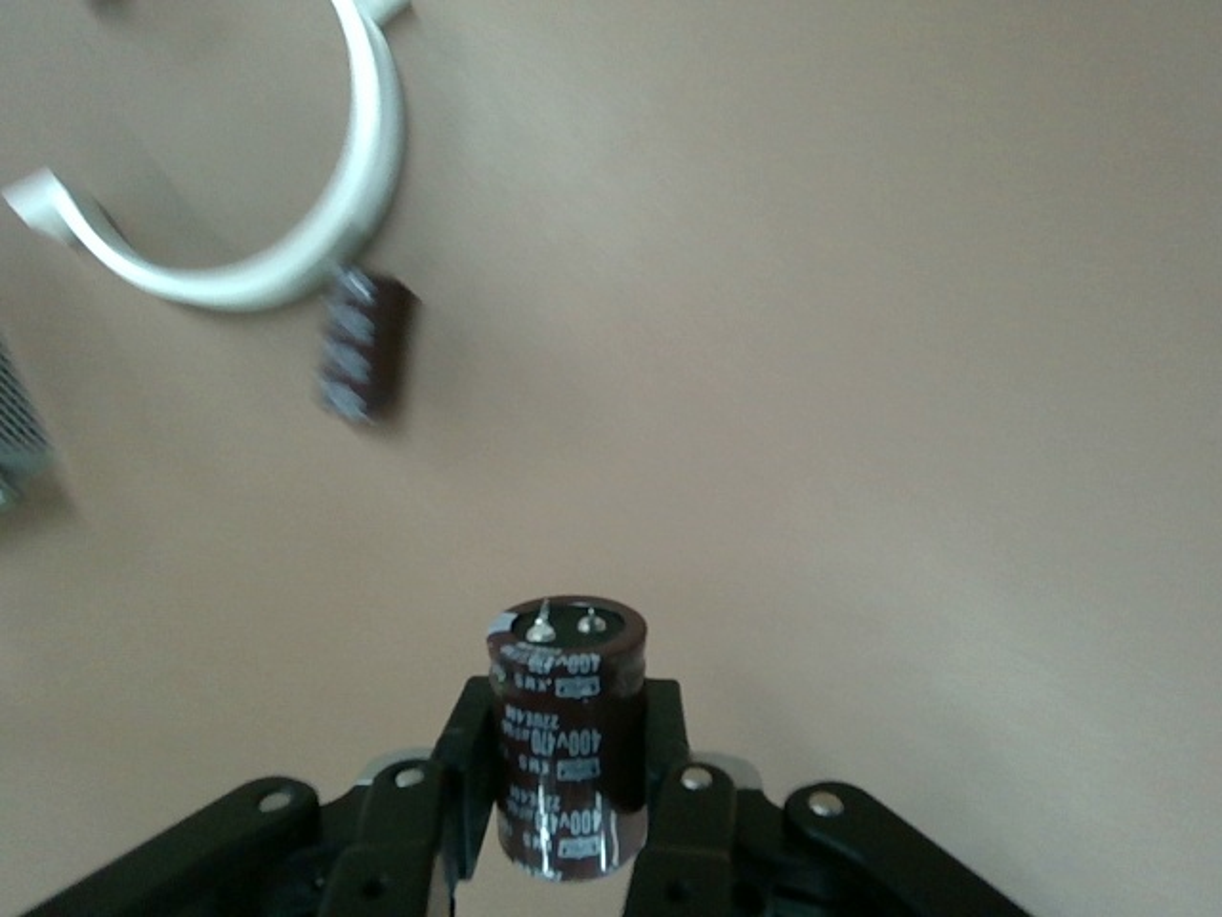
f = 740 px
After applying np.flipud to the image, which would appear lower, the dark brown capacitor at <367, 304> or the dark cylindrical electrolytic capacitor at <566, 654>? Answer: the dark brown capacitor
Moving the white curved clip at <291, 268> the greatest distance sideways to touch a side border, which border, right or left, would it touch? Answer: right
Pushing the dark brown capacitor at <367, 304> from its right side in the image, would it travel toward the edge or the middle of the photo? Answer: the edge
Assuming identical actual sizes, which would cover fewer pixels: the dark cylindrical electrolytic capacitor at <566, 654> or the dark brown capacitor at <367, 304>? Answer: the dark brown capacitor
Cutting the print down the middle and keeping only the right piece, would you still have most of the dark brown capacitor at <367, 304>? Answer: no
From the camera's view, which of the two is not the rightmost: the white curved clip at <291, 268> or the dark cylindrical electrolytic capacitor at <566, 654>? Answer: the white curved clip
